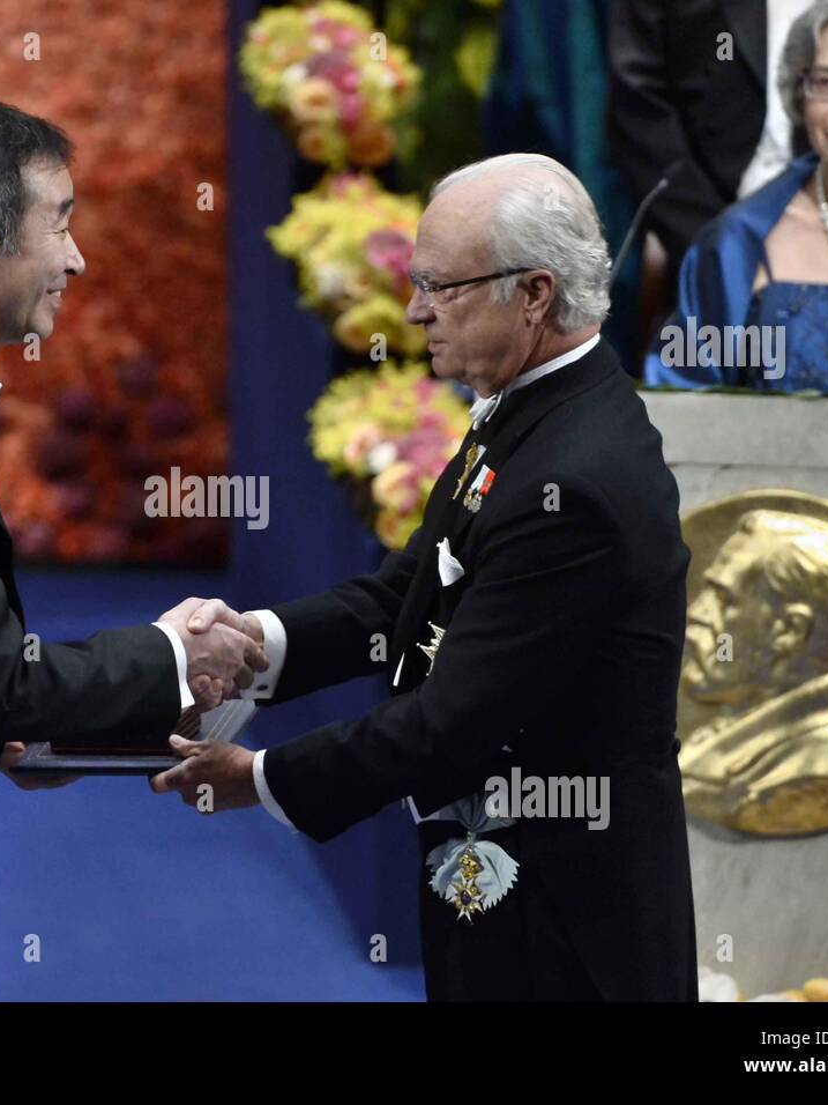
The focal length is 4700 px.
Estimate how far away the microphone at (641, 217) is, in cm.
1017.2
